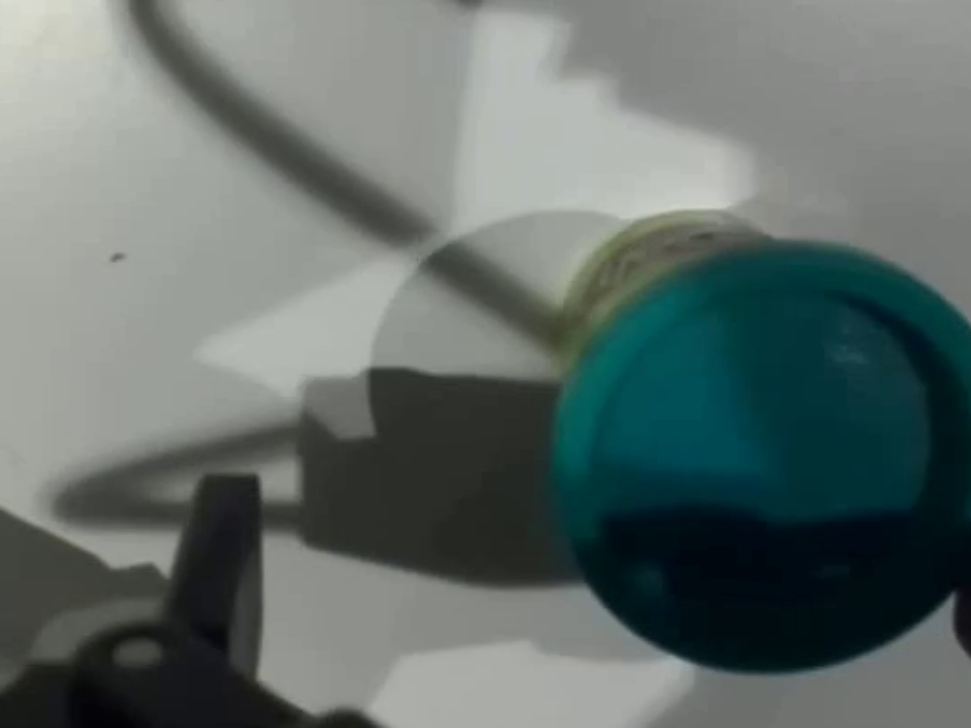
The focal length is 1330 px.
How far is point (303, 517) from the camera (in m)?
0.211
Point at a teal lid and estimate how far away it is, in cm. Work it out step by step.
Position in the image: (776, 459)
Edges: (773, 672), (792, 242)
Span in pixels = sqrt((792 - 773)**2 + (672 - 242)**2) = 430 px
True span ~ 4.9 cm
Depth = focal length * true span / span in pixels = 1330 * 4.9 / 430 = 15.2 cm
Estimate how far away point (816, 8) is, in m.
0.185
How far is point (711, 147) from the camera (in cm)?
19.2
